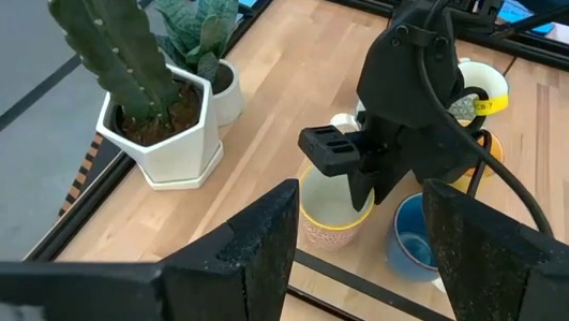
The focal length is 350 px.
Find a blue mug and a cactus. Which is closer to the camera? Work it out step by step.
Blue mug: at (412, 260), depth ≈ 35.1 cm
Cactus: at (100, 15), depth ≈ 28.6 cm
Comparison: 28.6 < 35.1
Closer to the camera: cactus
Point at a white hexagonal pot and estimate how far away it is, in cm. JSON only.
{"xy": [178, 161], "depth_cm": 47.0}
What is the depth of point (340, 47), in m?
0.759
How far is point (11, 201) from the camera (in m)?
1.414
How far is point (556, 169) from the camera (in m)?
0.613
